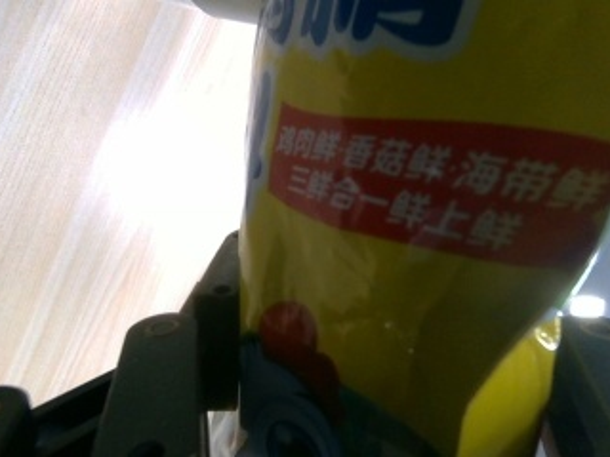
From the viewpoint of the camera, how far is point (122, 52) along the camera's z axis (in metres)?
0.215

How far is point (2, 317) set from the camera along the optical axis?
0.198m

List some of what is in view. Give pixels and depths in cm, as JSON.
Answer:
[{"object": "pouch", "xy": [427, 191], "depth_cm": 5.1}]

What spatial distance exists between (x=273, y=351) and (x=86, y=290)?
8.53 inches

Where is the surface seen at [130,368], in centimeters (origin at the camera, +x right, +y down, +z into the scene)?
(-2.7, 2.2, 6.4)

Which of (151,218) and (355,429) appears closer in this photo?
(355,429)

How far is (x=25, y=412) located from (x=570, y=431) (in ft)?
0.266

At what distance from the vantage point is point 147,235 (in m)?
0.285

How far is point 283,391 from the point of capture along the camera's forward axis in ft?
0.217

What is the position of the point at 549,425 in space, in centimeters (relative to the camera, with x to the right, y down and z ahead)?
(4.1, 3.3, 6.8)

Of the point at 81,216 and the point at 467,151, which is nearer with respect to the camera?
the point at 467,151

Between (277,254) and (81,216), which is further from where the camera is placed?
(81,216)

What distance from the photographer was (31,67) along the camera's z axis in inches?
6.82

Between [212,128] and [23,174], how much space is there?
150 mm

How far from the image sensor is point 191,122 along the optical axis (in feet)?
0.953

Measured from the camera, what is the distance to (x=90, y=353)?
0.866 ft

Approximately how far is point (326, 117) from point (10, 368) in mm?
232

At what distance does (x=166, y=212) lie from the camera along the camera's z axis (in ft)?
0.978
